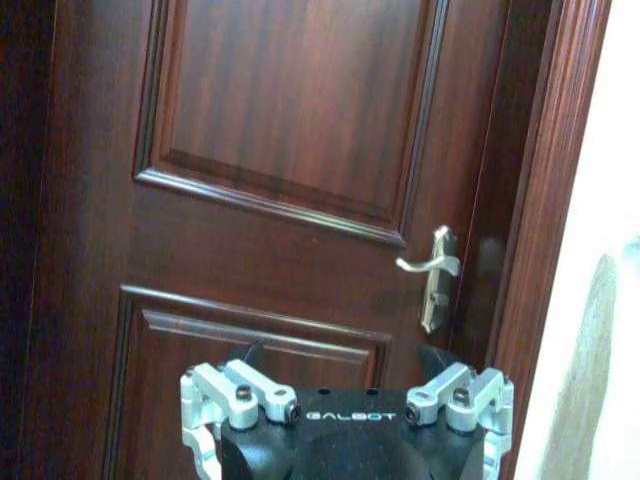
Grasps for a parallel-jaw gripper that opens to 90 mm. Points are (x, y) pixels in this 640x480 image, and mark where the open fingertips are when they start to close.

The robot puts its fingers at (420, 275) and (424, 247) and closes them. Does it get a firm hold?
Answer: Yes

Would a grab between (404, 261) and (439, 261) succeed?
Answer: No

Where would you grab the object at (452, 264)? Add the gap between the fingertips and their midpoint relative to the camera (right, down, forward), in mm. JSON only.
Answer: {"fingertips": [[419, 274], [422, 248]], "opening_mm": 35, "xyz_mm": [164, 23, 568]}

